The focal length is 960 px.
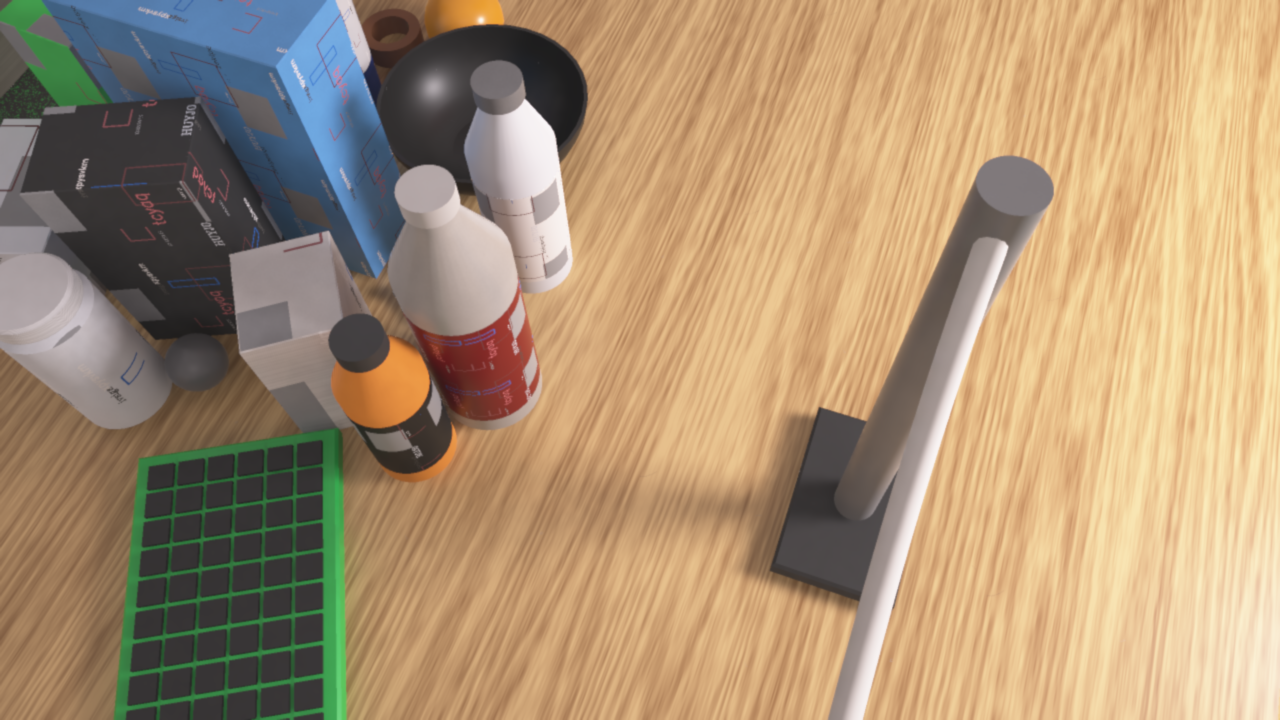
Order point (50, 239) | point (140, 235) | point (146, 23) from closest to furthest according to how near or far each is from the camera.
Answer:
point (146, 23) < point (140, 235) < point (50, 239)

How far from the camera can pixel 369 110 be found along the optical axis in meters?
0.624

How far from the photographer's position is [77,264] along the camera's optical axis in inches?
26.39

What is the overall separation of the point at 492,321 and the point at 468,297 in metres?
0.028

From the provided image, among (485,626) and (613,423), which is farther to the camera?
(613,423)

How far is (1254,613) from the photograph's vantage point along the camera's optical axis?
22.73 inches

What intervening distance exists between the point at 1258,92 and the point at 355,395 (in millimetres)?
740

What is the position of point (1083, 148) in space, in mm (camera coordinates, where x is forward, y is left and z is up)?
(751, -347, 166)

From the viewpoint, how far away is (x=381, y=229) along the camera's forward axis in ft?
2.259

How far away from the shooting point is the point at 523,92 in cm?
55.5

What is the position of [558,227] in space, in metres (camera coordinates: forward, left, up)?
(0.650, 0.055, 0.090)

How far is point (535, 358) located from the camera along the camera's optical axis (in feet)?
2.055

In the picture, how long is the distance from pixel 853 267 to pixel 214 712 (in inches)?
19.90

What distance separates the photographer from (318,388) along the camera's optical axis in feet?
1.955

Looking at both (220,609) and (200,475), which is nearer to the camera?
(220,609)

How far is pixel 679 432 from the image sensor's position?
2.107ft

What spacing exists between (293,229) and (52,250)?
0.504 ft
